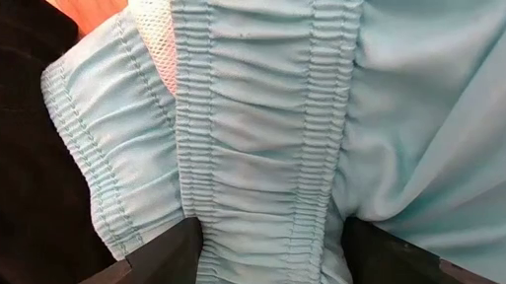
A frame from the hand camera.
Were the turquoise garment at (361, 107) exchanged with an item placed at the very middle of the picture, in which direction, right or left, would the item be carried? right
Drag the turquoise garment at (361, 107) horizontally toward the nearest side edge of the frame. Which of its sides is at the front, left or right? right
